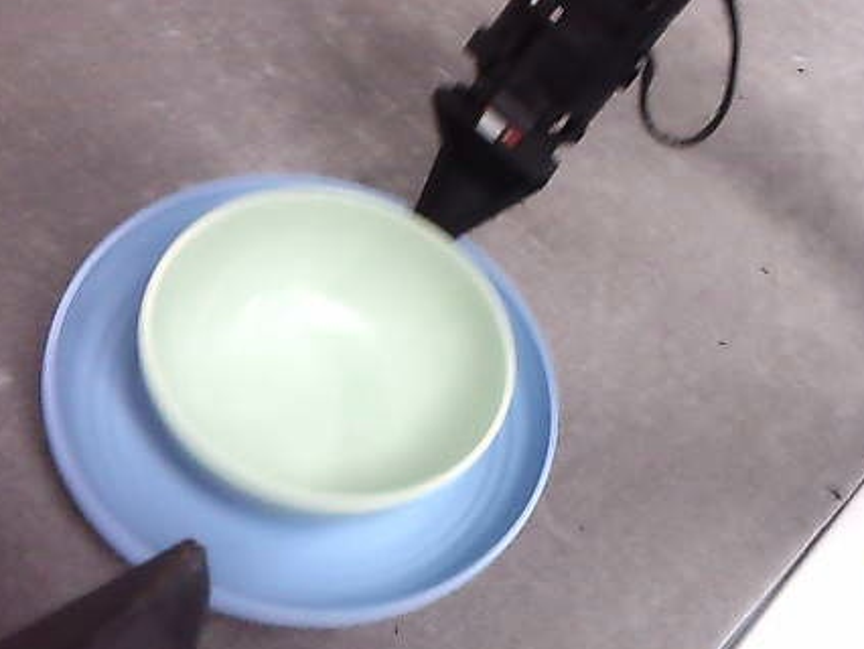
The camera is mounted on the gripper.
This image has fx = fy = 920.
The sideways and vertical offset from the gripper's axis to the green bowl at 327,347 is 10.2 cm to the left and 7.7 cm down.
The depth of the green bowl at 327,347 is 41.4 cm.
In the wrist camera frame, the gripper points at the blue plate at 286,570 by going down.
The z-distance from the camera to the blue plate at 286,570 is 35.9 cm.
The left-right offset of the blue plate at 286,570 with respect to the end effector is 10.4 cm to the left.
